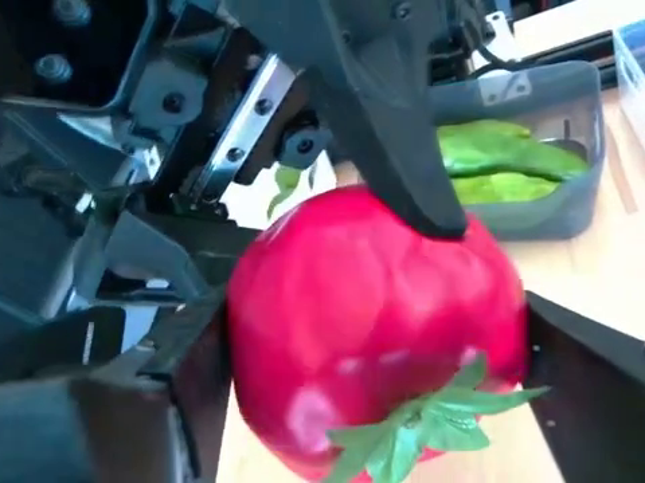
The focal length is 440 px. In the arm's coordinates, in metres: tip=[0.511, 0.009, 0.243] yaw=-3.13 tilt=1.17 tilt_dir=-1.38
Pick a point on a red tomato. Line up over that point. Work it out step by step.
Red tomato: pixel (368, 303)
Going straight down, the gripper lands at: (387, 314)
Error right in the image ≈ 0.003 m
Error up in the image ≈ -0.013 m, after correcting for the viewing angle (in raw pixels, the point is above the landing spot)
Image right, in the arm's axes = (cos(yaw), sin(yaw)) = (cos(-3.13), sin(-3.13)) = (-1.000, -0.012)
Image up, in the arm's axes = (-sin(yaw), cos(yaw)) = (0.012, -1.000)
Move = error right × image right + error up × image up = 0.003 × (-1.000, -0.012) + (-0.013) × (0.012, -1.000) = (-0.003, 0.013) m
Target = tip + move = (0.511, 0.009) + (-0.003, 0.013) = (0.508, 0.022) m
Length of the move = √((-0.003)² + 0.013²) = 0.013 m
Lined up already (within 0.02 m)? 0.013 < 0.02, so yes
